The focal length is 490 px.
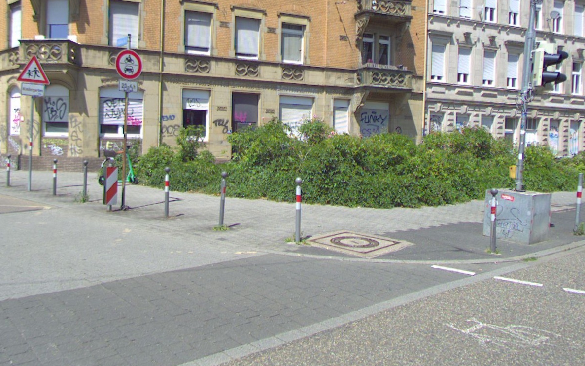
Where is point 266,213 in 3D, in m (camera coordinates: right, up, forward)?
(-0.53, -0.57, 9.65)

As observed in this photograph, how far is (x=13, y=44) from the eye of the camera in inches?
780

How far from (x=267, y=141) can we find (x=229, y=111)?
8.54 metres

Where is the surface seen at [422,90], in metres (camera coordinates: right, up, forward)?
(6.74, 4.66, 25.73)

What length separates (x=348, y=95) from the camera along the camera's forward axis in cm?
2397

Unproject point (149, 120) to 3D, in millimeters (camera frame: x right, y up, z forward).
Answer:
(-5948, 2506, 19867)

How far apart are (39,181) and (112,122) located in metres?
4.75

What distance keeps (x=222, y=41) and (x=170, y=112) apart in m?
3.83

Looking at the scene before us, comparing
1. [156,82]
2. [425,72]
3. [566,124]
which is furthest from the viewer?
[566,124]

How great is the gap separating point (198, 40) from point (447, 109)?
14049 millimetres

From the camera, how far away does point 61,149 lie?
1899cm

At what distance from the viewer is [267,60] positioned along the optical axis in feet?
72.3

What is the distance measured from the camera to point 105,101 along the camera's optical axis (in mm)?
19198

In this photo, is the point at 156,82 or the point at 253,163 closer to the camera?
the point at 253,163

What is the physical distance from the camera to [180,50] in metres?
20.3

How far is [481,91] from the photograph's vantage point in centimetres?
2786

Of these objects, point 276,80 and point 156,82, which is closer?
point 156,82

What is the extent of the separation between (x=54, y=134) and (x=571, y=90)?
29.5m

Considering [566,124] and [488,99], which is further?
[566,124]

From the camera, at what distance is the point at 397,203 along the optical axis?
1142 cm

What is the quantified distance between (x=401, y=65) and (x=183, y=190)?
48.6ft

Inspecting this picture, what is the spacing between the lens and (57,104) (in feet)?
62.3

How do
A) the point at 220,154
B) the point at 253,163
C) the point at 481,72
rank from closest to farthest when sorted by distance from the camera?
the point at 253,163 < the point at 220,154 < the point at 481,72
